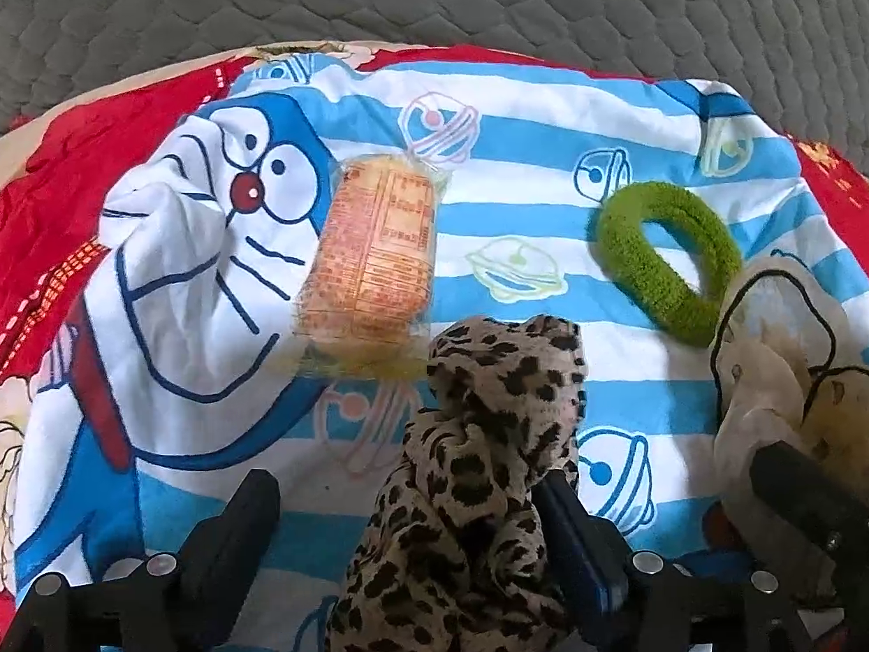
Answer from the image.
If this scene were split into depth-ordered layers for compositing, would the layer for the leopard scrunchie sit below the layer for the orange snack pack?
No
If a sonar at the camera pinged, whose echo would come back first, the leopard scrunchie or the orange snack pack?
The leopard scrunchie
